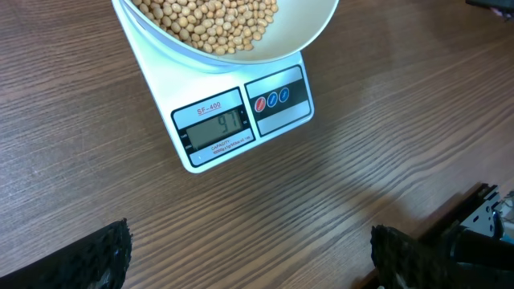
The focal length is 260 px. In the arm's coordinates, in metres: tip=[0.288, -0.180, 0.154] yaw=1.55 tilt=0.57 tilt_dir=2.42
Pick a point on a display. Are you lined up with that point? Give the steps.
Display: pixel (210, 132)
Spot straight below the gripper: (189, 174)
Gap right in the picture ≈ 0.016 m
Gap up in the picture ≈ 0.040 m
Picture right, in the arm's axes = (cos(yaw), sin(yaw)) = (cos(1.55), sin(1.55)) = (0.021, 1.000)
Picture up, in the arm's axes = (-sin(yaw), cos(yaw)) = (-1.000, 0.021)
Move = gap right × picture right + gap up × picture up = 0.016 × (0.021, 1.000) + 0.040 × (-1.000, 0.021) = (-0.040, 0.017) m
Goal = tip + move = (0.288, -0.180) + (-0.040, 0.017) = (0.248, -0.163) m
Distance to move = √((-0.040)² + 0.017²) = 0.043 m
Lined up (within 0.02 m)? 0.043 ≥ 0.02, so no
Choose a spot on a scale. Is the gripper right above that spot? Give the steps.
Scale: pixel (230, 105)
Spot straight below the gripper: (189, 174)
Gap right in the picture ≈ 0.036 m
Gap up in the picture ≈ 0.066 m
Picture right, in the arm's axes = (cos(yaw), sin(yaw)) = (cos(1.55), sin(1.55)) = (0.021, 1.000)
Picture up, in the arm's axes = (-sin(yaw), cos(yaw)) = (-1.000, 0.021)
Move = gap right × picture right + gap up × picture up = 0.036 × (0.021, 1.000) + 0.066 × (-1.000, 0.021) = (-0.065, 0.037) m
Goal = tip + move = (0.288, -0.180) + (-0.065, 0.037) = (0.223, -0.143) m
Distance to move = √((-0.065)² + 0.037²) = 0.075 m
Lined up (within 0.02 m)? 0.075 ≥ 0.02, so no
